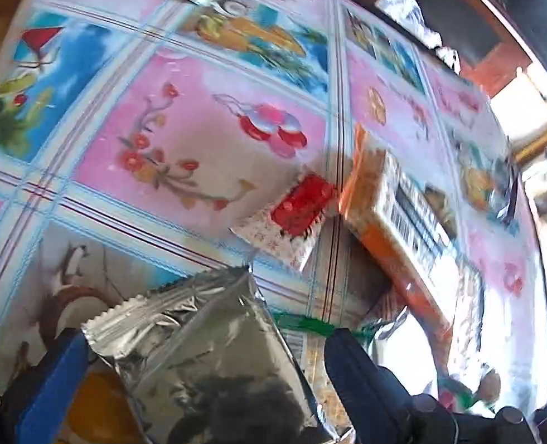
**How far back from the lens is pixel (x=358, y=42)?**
The camera is 35.5 centimeters from pixel (x=358, y=42).

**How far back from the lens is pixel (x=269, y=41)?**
The camera is 26.4 centimeters from pixel (x=269, y=41).

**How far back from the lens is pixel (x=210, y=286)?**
The camera is 11.9 centimeters from pixel (x=210, y=286).

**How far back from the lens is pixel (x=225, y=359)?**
The camera is 10.8 centimeters from pixel (x=225, y=359).

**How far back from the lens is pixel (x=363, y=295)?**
The camera is 18.9 centimeters from pixel (x=363, y=295).

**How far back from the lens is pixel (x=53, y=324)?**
The camera is 10.9 centimeters from pixel (x=53, y=324).

